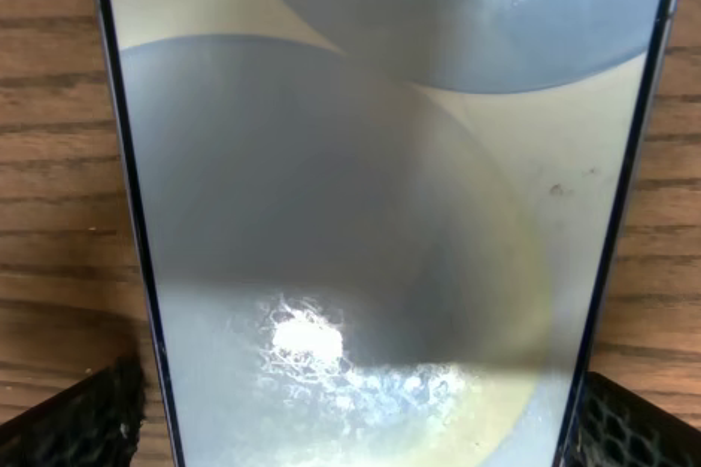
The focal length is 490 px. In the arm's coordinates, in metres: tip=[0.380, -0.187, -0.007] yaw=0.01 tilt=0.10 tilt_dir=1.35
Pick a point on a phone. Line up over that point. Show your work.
Phone: pixel (382, 100)
Going straight down, the gripper lands at: (351, 391)
Offset right in the image ≈ 0.005 m
Offset up in the image ≈ 0.056 m
Image right, in the arm's axes = (cos(yaw), sin(yaw)) = (cos(0.01), sin(0.01)) = (1.000, 0.010)
Image up, in the arm's axes = (-sin(yaw), cos(yaw)) = (-0.010, 1.000)
Move = offset right × image right + offset up × image up = 0.005 × (1.000, 0.010) + 0.056 × (-0.010, 1.000) = (0.004, 0.056) m
New position = tip + move = (0.380, -0.187) + (0.004, 0.056) = (0.384, -0.131) m
Length of the move = √(0.004² + 0.056²) = 0.056 m
Already lined up (within 0.02 m)? 0.056 ≥ 0.02, so no
